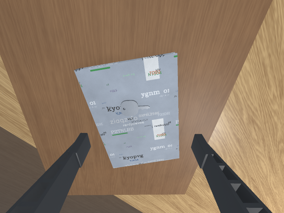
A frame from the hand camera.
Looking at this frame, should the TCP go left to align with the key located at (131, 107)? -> Yes
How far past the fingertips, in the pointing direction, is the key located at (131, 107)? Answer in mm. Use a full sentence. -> Along the gripper's pointing direction, the key located at (131, 107) lies ahead of the fingertips by 76 millimeters.
